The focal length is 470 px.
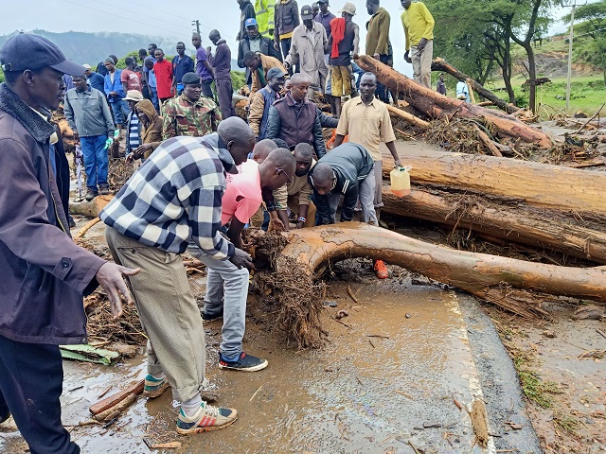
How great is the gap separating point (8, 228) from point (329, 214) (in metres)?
3.60

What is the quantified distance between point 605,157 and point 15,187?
7200 millimetres

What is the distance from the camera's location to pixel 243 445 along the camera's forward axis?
2.50 metres

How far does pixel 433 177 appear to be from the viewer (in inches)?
230

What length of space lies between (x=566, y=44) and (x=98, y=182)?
135ft

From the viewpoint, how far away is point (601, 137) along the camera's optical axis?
7.35m

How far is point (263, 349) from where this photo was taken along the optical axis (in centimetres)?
350

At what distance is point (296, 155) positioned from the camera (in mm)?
4781

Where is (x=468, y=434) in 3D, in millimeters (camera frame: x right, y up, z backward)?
(892, -1122, -2550)

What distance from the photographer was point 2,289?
6.58 feet

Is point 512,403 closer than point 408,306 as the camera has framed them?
Yes

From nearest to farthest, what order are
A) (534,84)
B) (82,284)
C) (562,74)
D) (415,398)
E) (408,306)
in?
(82,284)
(415,398)
(408,306)
(534,84)
(562,74)

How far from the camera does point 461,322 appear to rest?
379cm

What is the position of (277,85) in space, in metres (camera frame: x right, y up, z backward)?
(-0.33, 1.88, -6.23)

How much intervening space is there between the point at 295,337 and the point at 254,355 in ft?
1.10

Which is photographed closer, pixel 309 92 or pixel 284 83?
pixel 284 83

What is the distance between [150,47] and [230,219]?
10948 millimetres

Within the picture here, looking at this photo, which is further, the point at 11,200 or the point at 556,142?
the point at 556,142

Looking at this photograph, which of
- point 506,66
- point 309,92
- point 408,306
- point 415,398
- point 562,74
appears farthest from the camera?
point 562,74

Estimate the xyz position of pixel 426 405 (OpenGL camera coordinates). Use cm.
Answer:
(73, -105, -279)

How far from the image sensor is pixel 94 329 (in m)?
3.70

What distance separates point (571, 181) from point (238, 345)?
3.96m

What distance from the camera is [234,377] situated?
313cm
